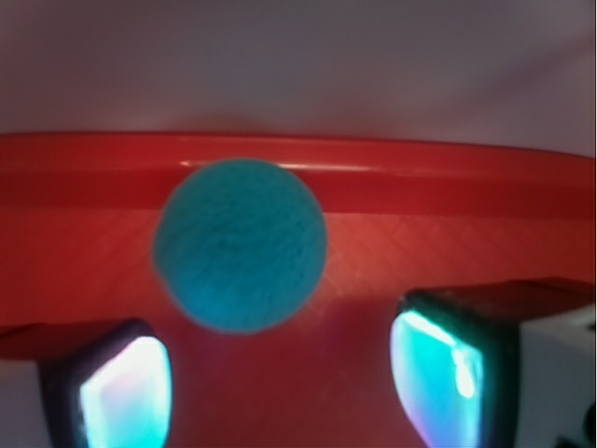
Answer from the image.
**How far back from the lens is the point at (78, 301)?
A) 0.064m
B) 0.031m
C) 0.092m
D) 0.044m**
C) 0.092m

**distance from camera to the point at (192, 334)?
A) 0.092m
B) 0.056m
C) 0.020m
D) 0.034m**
A) 0.092m

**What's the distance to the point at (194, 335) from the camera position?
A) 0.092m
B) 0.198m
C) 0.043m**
A) 0.092m

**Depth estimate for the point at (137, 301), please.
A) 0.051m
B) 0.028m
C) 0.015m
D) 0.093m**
D) 0.093m

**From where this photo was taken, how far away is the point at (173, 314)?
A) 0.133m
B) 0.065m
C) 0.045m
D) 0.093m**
D) 0.093m

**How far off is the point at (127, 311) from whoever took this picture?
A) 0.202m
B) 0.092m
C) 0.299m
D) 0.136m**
B) 0.092m

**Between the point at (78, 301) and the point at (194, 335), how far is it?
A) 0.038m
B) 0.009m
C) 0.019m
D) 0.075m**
A) 0.038m

